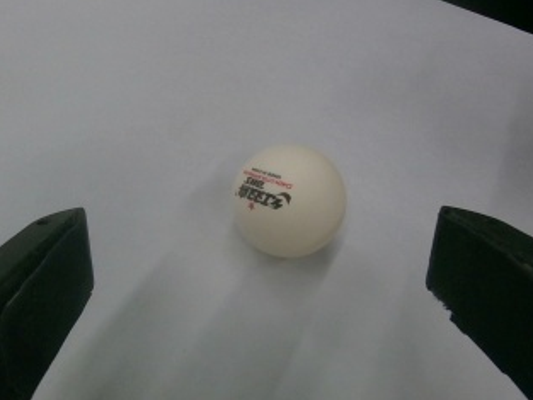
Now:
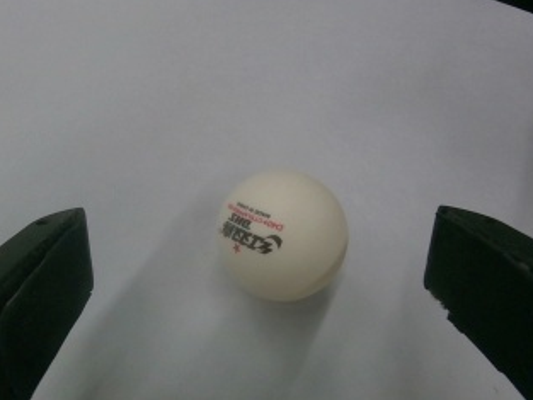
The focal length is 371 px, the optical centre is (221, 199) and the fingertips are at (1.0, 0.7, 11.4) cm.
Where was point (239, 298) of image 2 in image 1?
[250, 259]
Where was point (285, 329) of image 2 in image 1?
[292, 285]
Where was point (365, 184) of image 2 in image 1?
[361, 169]
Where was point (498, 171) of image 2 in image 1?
[481, 162]
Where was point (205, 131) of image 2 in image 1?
[215, 120]
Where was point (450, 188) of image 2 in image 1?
[437, 175]
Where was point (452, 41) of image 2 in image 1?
[440, 47]
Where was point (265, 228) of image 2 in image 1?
[276, 187]
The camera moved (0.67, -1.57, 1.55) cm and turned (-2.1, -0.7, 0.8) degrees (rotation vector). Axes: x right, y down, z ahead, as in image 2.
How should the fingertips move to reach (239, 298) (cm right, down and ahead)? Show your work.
Same point in image 1: (250, 259)
Lens distortion: small
Corrected for the turn = (250, 259) rotated by (2.1, 0.7, -0.8) degrees = (255, 245)
Shift in y = 245 - 298 = -53 px
Pixels from centre = 245 - 199 = 46 px
Depth = (focal length * move down - pixels from centre * move ahead) / shift = (371 * (-1.57) - 46 * 1.55) / (-53) = (-582.47 - 71.3) / (-53) = -653.77 / (-53) = 12.3 cm
Right of the camera = (x - centre x) * depth / focal length = (239 - 221) * 12.3 / 371 = 0.6 cm
Down from the camera = (y - centre y) * depth / focal length = (298 - 199) * 12.3 / 371 = 3.3 cm
From the fingertips = (right, down, depth) - fingertips = (0.6, 3.3, 12.3) - (1.0, 0.7, 11.4) = (-0.4, 2.6, 0.9) cm
Between the fingers? no
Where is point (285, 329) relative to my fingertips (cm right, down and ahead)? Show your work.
Same point in image 1: (292, 285)
Lens distortion: small
Corrected for the turn = (292, 285) rotated by (2.1, 0.7, -0.8) degrees = (297, 270)
Shift in y = 270 - 329 = -59 px
Pixels from centre = 270 - 199 = 71 px
Depth = (focal length * move down - pixels from centre * move ahead) / shift = (371 * (-1.57) - 71 * 1.55) / (-59) = (-582.47 - 110.05) / (-59) = -692.52 / (-59) = 11.7 cm
Right of the camera = (x - centre x) * depth / focal length = (285 - 221) * 11.7 / 371 = 2.0 cm
Down from the camera = (y - centre y) * depth / focal length = (329 - 199) * 11.7 / 371 = 4.1 cm
From the fingertips = (right, down, depth) - fingertips = (2.0, 4.1, 11.7) - (1.0, 0.7, 11.4) = (1.0, 3.4, 0.3) cm
Between the fingers? no
